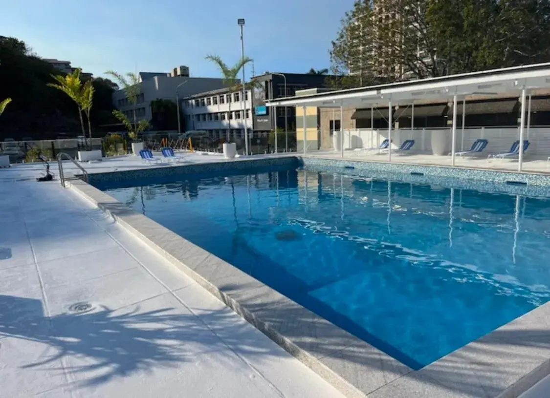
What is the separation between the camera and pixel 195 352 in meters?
3.05

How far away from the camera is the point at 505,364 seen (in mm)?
2674

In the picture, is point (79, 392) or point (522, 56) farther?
point (522, 56)

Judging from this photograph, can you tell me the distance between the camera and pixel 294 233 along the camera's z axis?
7957 mm

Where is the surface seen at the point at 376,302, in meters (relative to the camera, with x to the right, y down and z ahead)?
(1.26, 1.29, 5.01)

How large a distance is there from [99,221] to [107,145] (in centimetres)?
1804

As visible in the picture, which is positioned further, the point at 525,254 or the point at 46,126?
the point at 46,126

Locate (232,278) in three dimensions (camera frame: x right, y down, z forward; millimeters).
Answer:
(-439, 828, 4211)

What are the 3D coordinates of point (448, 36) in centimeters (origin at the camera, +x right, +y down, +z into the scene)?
(988, -927, 2294)

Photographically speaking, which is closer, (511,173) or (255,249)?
(255,249)

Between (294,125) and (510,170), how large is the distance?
96.0 feet

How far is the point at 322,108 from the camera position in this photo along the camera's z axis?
23.4 metres

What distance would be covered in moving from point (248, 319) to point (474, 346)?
1772mm

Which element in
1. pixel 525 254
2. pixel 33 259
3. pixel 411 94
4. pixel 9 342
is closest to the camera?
pixel 9 342

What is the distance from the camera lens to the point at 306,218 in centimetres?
912

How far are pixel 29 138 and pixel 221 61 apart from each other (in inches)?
1431

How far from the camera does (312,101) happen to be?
17484 mm

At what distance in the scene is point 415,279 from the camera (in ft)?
18.6

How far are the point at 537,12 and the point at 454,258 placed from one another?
74.5 feet

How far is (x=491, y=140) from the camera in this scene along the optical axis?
16.4 m

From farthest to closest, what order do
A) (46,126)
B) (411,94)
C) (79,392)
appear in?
(46,126) → (411,94) → (79,392)

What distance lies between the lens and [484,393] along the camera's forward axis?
2400mm

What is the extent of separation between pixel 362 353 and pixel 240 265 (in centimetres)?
366
